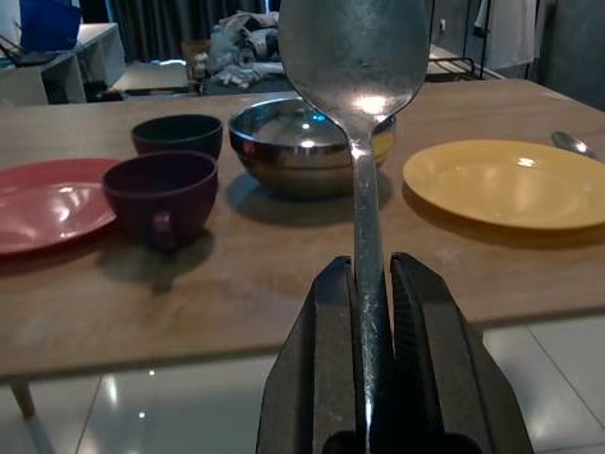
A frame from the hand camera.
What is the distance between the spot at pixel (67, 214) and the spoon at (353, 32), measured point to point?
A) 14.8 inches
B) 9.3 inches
A

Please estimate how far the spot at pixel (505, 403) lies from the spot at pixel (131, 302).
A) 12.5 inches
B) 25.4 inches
A

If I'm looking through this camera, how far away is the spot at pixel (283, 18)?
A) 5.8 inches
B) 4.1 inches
A

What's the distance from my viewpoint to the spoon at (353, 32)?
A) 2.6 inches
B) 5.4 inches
B

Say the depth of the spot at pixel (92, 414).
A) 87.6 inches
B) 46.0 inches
B

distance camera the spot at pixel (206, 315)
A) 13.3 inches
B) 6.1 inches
A

